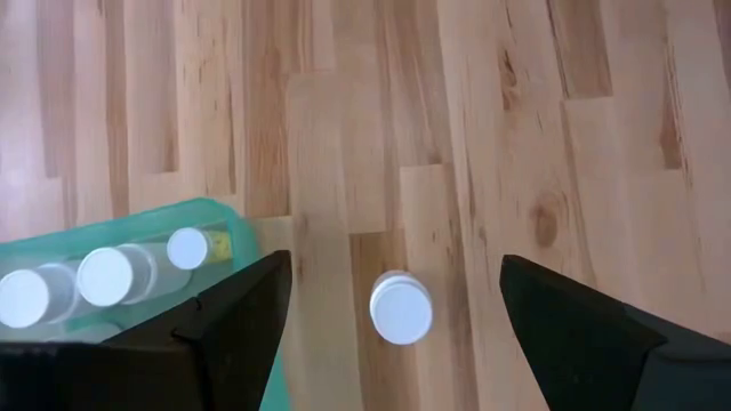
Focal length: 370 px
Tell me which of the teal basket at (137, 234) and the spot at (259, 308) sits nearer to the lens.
spot at (259, 308)
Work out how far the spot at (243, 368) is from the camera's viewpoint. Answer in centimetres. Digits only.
7.6
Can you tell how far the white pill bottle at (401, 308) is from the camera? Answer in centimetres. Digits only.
22.1
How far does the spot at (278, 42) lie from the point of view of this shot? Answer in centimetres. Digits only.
31.2
